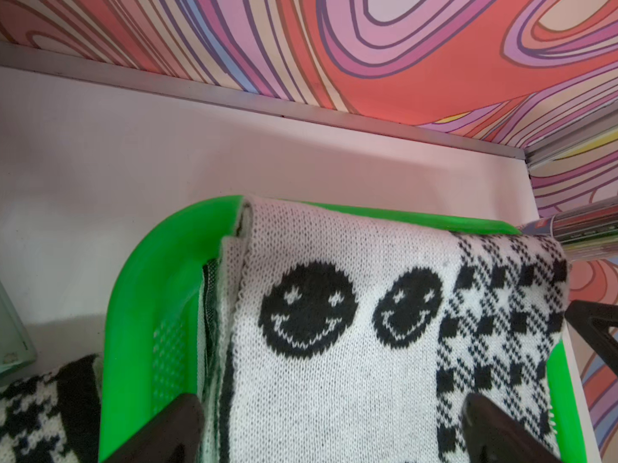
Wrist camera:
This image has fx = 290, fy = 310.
Q1. Does aligning the hand with the basket at x=151, y=348 involve moving right?
A1. nope

Q2. In your own frame, how far and which ways do you need to move to touch the black-and-white houndstooth scarf at x=10, y=447? [centimetres] Round it. Count right and down and forward as positive.
A2. (-16, 6, 2)

Q3. how far till the fingertips are even with the basket at x=151, y=348
[centimetres] Round it.
A3. 5

